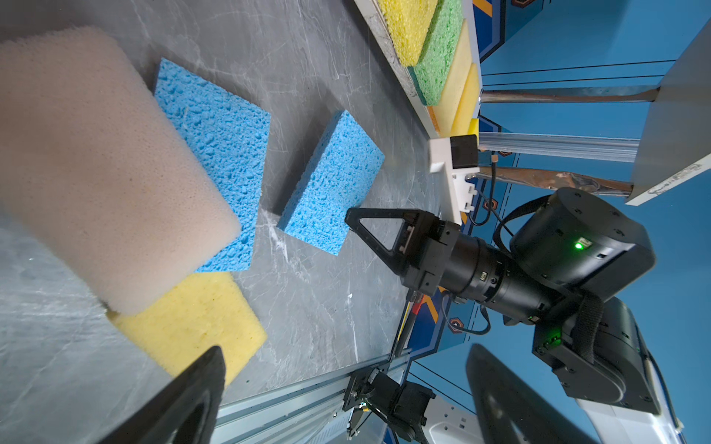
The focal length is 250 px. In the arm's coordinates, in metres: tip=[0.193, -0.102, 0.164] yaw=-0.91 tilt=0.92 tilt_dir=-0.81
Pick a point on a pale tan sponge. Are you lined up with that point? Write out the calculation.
Pale tan sponge: at (107, 185)
Where the gripper would land, going straight down: (172, 240)
Error right in the image ≈ -0.031 m
Error up in the image ≈ 0.052 m
Image right, in the arm's axes = (cos(yaw), sin(yaw)) = (cos(-0.91), sin(-0.91)) = (0.614, -0.790)
Image up, in the arm's axes = (-sin(yaw), cos(yaw)) = (0.790, 0.614)
Move = error right × image right + error up × image up = -0.031 × (0.614, -0.790) + 0.052 × (0.790, 0.614) = (0.022, 0.056) m
Target = tip + move = (0.193, -0.102) + (0.022, 0.056) = (0.215, -0.046) m
Distance to move = √(0.022² + 0.056²) = 0.060 m
Lined up (within 0.02 m)? 0.060 ≥ 0.02, so no
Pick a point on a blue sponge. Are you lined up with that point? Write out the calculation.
Blue sponge: at (223, 125)
Where the gripper would land, going straight down: (172, 240)
Error right in the image ≈ 0.041 m
Error up in the image ≈ 0.073 m
Image right, in the arm's axes = (cos(yaw), sin(yaw)) = (cos(-0.91), sin(-0.91)) = (0.614, -0.790)
Image up, in the arm's axes = (-sin(yaw), cos(yaw)) = (0.790, 0.614)
Move = error right × image right + error up × image up = 0.041 × (0.614, -0.790) + 0.073 × (0.790, 0.614) = (0.083, 0.012) m
Target = tip + move = (0.193, -0.102) + (0.083, 0.012) = (0.276, -0.090) m
Distance to move = √(0.083² + 0.012²) = 0.084 m
Lined up (within 0.02 m)? 0.084 ≥ 0.02, so no
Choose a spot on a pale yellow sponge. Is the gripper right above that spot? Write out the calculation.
Pale yellow sponge: at (411, 23)
Where the gripper would land, going straight down: (172, 240)
Error right in the image ≈ 0.195 m
Error up in the image ≈ 0.150 m
Image right, in the arm's axes = (cos(yaw), sin(yaw)) = (cos(-0.91), sin(-0.91)) = (0.614, -0.790)
Image up, in the arm's axes = (-sin(yaw), cos(yaw)) = (0.790, 0.614)
Move = error right × image right + error up × image up = 0.195 × (0.614, -0.790) + 0.150 × (0.790, 0.614) = (0.238, -0.062) m
Target = tip + move = (0.193, -0.102) + (0.238, -0.062) = (0.431, -0.164) m
Distance to move = √(0.238² + (-0.062)²) = 0.246 m
Lined up (within 0.02 m)? 0.246 ≥ 0.02, so no
